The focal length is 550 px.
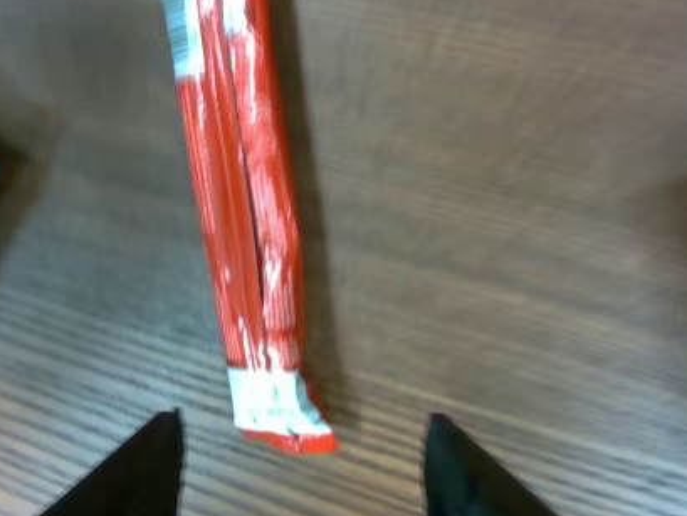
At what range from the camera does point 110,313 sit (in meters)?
0.179

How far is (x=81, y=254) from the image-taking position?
17.5cm

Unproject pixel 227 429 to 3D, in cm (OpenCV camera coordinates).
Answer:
(-3.9, 5.7, 18.1)

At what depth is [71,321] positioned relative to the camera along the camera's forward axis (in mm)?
184

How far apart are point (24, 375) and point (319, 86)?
15.5cm

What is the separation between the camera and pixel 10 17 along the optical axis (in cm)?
15.7

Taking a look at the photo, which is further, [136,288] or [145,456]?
[136,288]

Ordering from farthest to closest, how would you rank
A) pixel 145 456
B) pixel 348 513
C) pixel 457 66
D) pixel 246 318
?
pixel 348 513
pixel 246 318
pixel 457 66
pixel 145 456

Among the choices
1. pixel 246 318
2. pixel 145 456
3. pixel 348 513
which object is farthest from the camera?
pixel 348 513

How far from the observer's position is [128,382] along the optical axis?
0.609 ft

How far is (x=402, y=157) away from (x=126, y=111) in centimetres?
8.3

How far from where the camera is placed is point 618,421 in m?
0.150

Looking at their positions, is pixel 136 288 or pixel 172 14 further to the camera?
pixel 136 288

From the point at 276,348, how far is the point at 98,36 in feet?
0.345

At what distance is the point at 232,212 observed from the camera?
0.487 ft

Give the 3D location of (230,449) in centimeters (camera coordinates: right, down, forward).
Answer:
(-3.8, 6.5, 18.3)

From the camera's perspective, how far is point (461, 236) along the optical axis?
0.476 feet

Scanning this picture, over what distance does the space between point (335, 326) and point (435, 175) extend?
0.172 ft

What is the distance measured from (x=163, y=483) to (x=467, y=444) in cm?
4.6

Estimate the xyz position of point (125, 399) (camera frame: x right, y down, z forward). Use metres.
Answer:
(-0.077, 0.050, 0.188)

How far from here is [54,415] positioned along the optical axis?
199 mm

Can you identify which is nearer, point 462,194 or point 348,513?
point 462,194

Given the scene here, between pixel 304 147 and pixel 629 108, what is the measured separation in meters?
0.078
